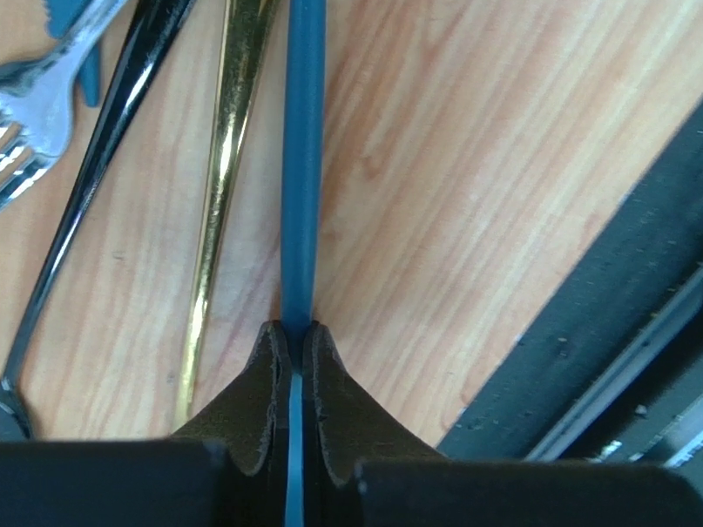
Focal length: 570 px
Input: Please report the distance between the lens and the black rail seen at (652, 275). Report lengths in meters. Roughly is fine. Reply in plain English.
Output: From where the picture was taken, the black rail seen at (652, 275) is about 0.15 m away.
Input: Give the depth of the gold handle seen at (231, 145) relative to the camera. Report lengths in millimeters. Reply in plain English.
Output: The gold handle seen at (231, 145) is at a depth of 127 mm.
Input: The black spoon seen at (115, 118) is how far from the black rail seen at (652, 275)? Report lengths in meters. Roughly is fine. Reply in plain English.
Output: Going straight from the black rail seen at (652, 275) to the black spoon seen at (115, 118) covers 0.13 m.
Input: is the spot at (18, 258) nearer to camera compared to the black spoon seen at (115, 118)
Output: no
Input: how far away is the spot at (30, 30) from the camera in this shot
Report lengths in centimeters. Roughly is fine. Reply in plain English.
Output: Measured from the camera, the spot at (30, 30) is 12 cm away.
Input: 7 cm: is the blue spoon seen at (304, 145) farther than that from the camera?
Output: yes
